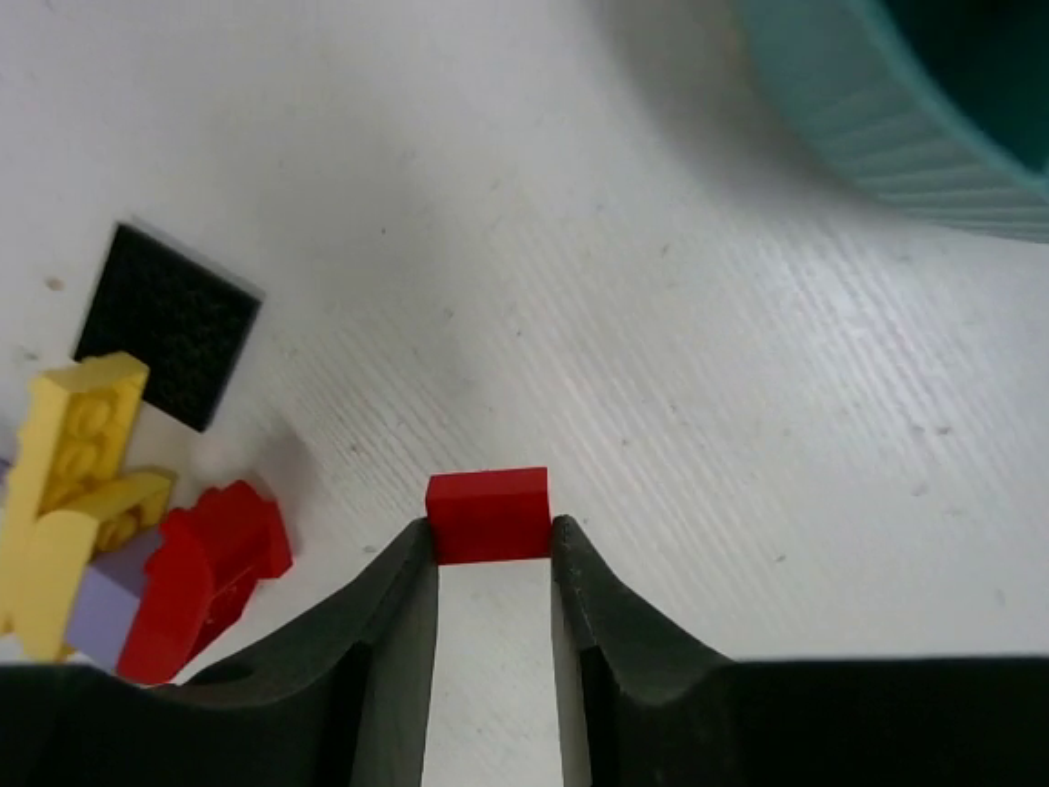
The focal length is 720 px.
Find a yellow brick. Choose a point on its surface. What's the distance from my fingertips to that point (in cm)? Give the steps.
Where the fingertips would meet: at (496, 534), depth ≈ 14.9 cm
Yellow brick: at (111, 513), depth ≈ 20.5 cm
Forward = object depth - fingertip depth = 20.5 - 14.9 = 5.6 cm
Right of the fingertips ≈ -11.3 cm
Down from the fingertips ≈ 0.2 cm
Distance = sqrt(forward^2 + right^2 + down^2) = sqrt(5.6^2 + (-11.3)^2 + 0.2^2) = 12.6 cm
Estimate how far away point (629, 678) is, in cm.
6.7
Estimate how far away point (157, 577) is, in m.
0.200
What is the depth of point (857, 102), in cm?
11.5
